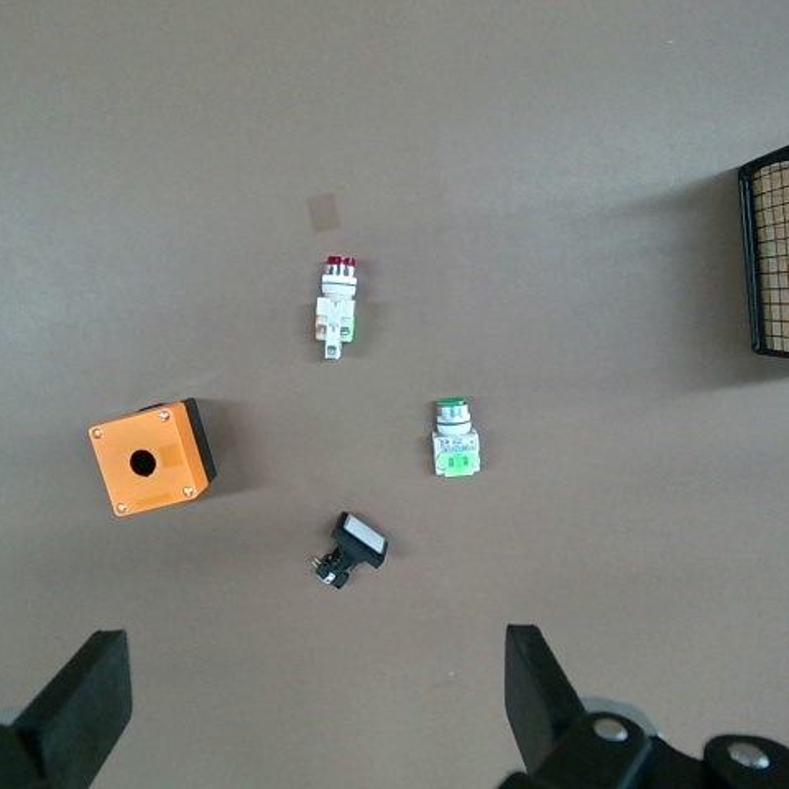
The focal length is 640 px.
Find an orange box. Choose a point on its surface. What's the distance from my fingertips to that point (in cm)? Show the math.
Where the fingertips would meet: at (321, 642), depth ~ 16.4 cm
Orange box: at (153, 451), depth ~ 50.4 cm
Forward = object depth - fingertip depth = 50.4 - 16.4 = 34.0 cm
Right of the fingertips ~ -15.5 cm
Down from the fingertips ~ -2.3 cm
Straight-line distance = sqrt(forward**2 + right**2 + down**2) = sqrt(34.0**2 + (-15.5)**2 + (-2.3)**2) = 37.4 cm
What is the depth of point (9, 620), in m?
0.599
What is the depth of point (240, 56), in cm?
51.9
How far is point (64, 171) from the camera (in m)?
0.537
